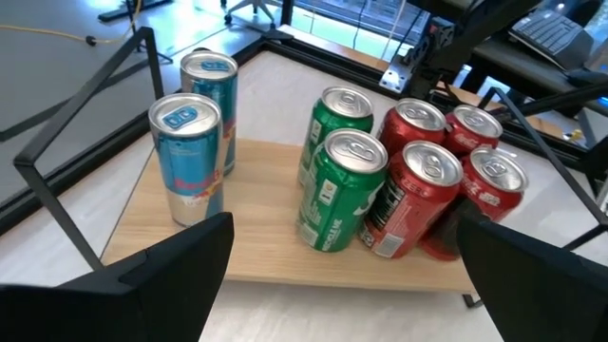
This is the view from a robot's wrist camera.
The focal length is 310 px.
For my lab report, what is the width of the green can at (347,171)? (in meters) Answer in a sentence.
In reality, the green can at (347,171) is 0.061 m wide.
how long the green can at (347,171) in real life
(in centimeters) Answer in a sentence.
The physical length of the green can at (347,171) comes to roughly 12.5 cm.
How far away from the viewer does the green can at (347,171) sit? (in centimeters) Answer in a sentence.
The distance between the lens and the green can at (347,171) is 24.4 cm.
